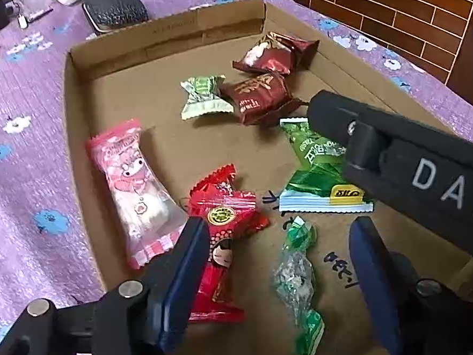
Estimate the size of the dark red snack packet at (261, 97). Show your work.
Actual size ~ 3.5 cm
Endpoints: (248, 79), (278, 121)
Size in the image = sqrt((278 - 248)**2 + (121 - 79)**2) = 52 px
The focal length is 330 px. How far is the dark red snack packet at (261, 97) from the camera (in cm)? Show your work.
Depth = focal length * actual size / size in the image = 330 * 3.5 / 52 = 22.2 cm
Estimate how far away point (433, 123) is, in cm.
20.6
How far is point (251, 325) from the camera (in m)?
0.135
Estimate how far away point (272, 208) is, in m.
0.183
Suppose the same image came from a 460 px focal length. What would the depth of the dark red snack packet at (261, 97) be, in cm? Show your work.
Depth = focal length * actual size / size in the image = 460 * 3.5 / 52 = 31.0 cm
